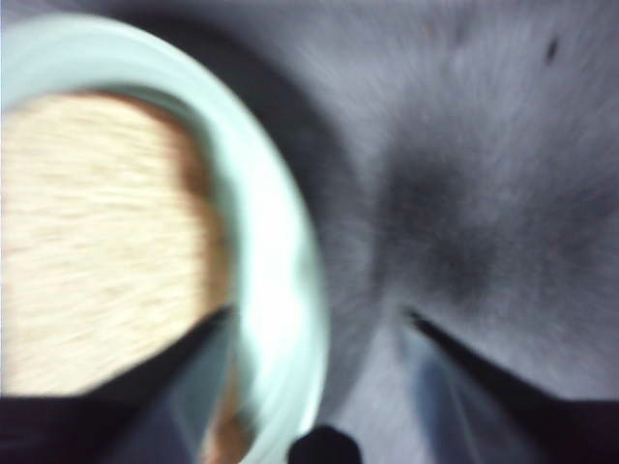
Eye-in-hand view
**Is the mint-green plate at 281,251 inside 4 inches of the manipulator's finger tips? (yes/no)**
yes

**Tell me the along-axis distance from the gripper's tips to the bread at 98,243. A rough figure will do.**
approx. 2 inches

**To get the tool pointing straight at the bread at 98,243, which way do I go and by how much? A rough figure will do.**
left: 3 inches; up: 0 inches

